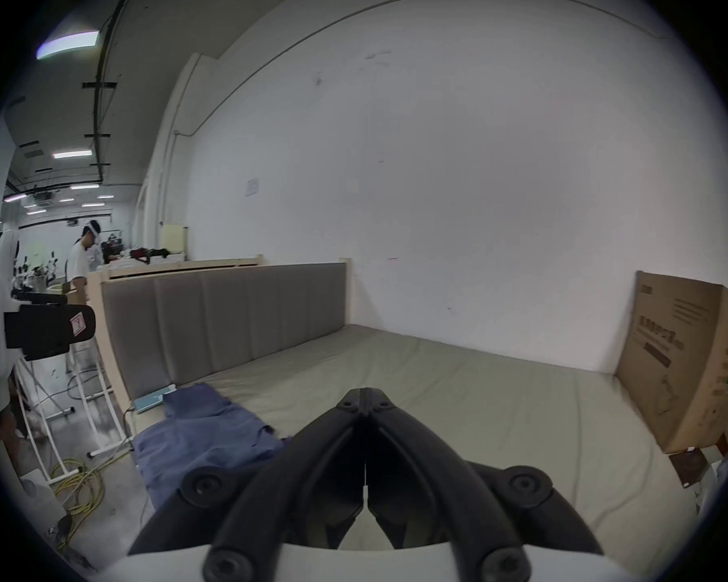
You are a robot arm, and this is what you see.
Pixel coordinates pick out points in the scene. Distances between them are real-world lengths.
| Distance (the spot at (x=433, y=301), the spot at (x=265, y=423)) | 0.901 meters |
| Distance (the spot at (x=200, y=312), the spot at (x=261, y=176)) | 1.565 meters |
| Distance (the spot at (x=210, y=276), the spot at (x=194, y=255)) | 2.964 meters |
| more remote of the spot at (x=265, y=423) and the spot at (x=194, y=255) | the spot at (x=194, y=255) |
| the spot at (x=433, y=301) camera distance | 1.093 meters |
